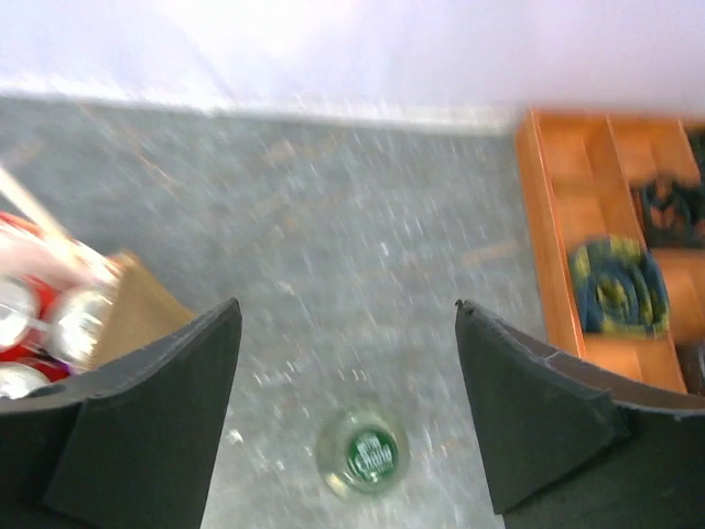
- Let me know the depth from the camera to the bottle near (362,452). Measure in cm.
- 25.9 cm
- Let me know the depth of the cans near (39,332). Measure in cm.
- 28.9 cm
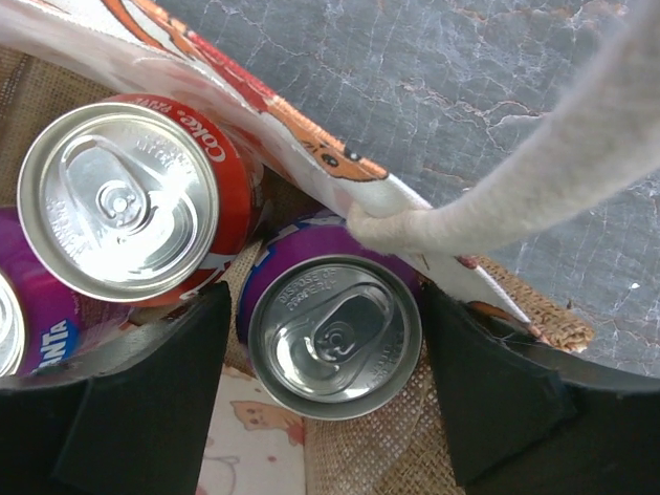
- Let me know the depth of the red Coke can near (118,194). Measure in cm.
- 11.2 cm
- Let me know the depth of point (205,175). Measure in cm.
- 11.8 cm
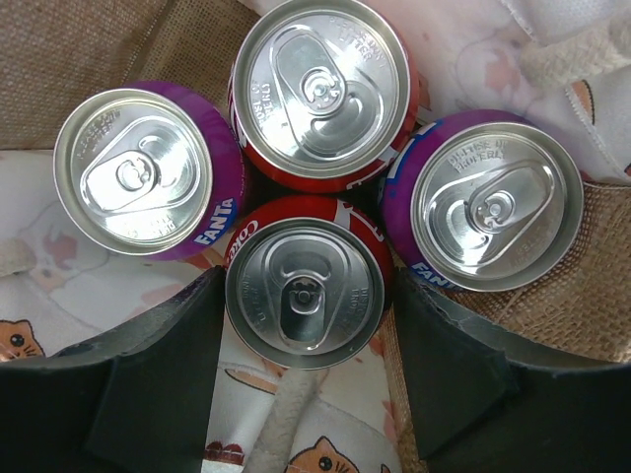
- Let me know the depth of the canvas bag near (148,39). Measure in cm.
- 16.4 cm
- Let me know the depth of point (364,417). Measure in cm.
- 14.1 cm
